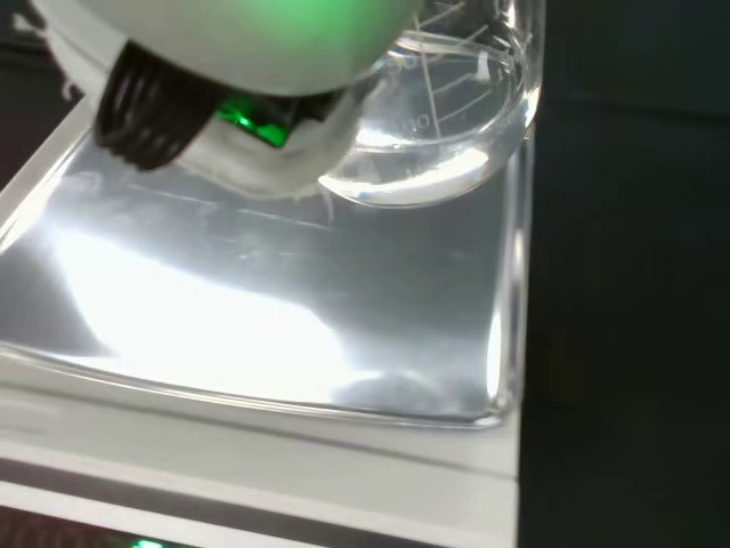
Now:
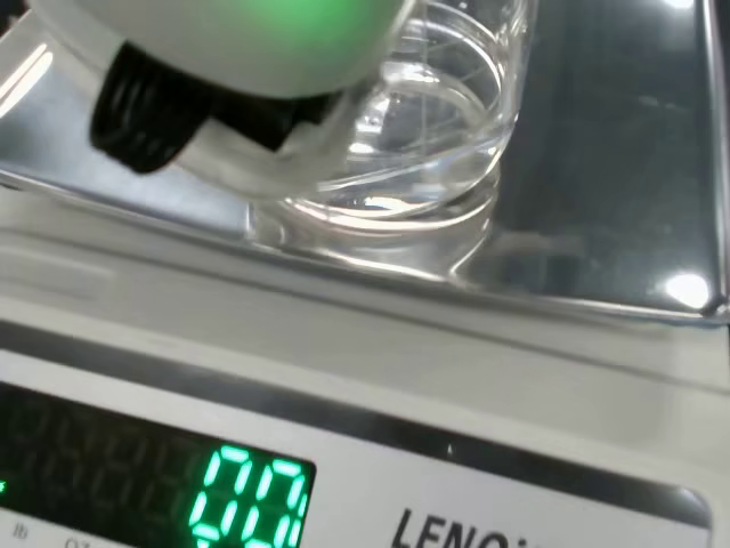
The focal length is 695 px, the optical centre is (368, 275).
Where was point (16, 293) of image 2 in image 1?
out of view
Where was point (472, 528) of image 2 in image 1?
out of view
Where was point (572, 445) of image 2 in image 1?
[396, 523]
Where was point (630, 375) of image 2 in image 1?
[443, 466]
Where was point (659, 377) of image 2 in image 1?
[464, 466]
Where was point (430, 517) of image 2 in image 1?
out of view
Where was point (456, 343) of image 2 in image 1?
[318, 449]
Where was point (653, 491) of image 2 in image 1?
out of view
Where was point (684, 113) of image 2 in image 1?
[486, 264]
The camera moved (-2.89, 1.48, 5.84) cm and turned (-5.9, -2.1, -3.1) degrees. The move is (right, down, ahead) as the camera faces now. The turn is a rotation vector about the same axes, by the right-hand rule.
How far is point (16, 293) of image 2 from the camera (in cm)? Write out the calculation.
In image 1: out of view, so can't triangulate
Depth by eye ≈ 15.9 cm
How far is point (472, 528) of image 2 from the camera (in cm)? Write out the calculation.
In image 1: out of view, so can't triangulate
Depth by eye ≈ 13.5 cm
